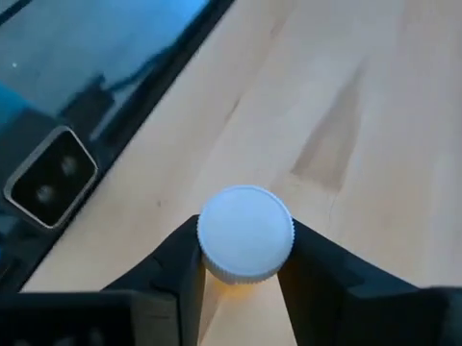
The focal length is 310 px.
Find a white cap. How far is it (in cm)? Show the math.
Pixel: (246, 229)
Opposite edges: (245, 185), (245, 283)
Size in the image = 283 - 185 = 98 px
Actual size: about 2.7 cm
Depth = focal length * actual size / size in the image = 310 * 2.7 / 98 = 8.5 cm
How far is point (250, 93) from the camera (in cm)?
22.4
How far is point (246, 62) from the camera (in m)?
0.240
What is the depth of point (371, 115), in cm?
21.3
